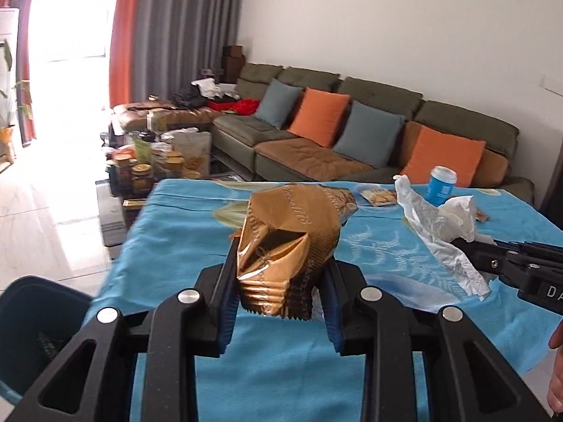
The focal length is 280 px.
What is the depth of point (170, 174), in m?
1.033
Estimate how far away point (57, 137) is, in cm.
267.7
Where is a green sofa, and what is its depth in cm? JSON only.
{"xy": [383, 98], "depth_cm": 177.4}
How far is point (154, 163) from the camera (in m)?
1.063
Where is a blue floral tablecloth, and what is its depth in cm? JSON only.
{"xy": [276, 386], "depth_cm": 17.0}
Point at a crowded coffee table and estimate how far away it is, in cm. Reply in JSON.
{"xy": [159, 162], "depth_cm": 105.4}
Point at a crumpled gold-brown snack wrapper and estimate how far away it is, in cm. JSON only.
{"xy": [289, 242], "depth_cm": 8.9}
